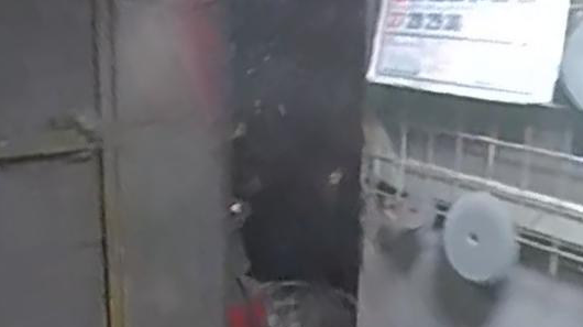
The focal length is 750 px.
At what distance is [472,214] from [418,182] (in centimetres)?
10.7

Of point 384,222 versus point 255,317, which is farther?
point 255,317

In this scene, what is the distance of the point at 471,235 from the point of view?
88.9 centimetres

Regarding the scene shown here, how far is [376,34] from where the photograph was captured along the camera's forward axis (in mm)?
995

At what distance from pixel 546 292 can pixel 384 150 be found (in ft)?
1.028

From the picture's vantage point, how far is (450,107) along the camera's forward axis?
0.930m

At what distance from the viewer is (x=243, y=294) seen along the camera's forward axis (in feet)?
5.818

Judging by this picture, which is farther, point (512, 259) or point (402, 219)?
point (402, 219)

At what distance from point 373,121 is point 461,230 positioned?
0.829ft

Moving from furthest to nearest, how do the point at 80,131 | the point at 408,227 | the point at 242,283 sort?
the point at 242,283
the point at 80,131
the point at 408,227

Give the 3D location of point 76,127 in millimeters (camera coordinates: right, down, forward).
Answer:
(-409, -69, 1434)

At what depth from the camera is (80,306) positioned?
148.7 centimetres

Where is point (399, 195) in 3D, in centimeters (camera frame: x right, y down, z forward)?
(14.9, 4.4, 102.1)

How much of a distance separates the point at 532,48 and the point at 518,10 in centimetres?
4.5

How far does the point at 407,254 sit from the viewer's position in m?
1.081

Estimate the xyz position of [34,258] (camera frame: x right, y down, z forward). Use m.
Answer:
(-0.468, 0.173, 1.372)

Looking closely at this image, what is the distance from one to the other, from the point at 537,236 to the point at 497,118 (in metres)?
0.145

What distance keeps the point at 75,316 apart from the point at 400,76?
34.78 inches

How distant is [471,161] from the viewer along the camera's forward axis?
91.3 centimetres

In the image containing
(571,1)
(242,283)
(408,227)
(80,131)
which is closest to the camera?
(571,1)

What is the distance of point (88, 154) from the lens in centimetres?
150.5

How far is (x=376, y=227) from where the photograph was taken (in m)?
1.095

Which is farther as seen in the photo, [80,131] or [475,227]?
[80,131]
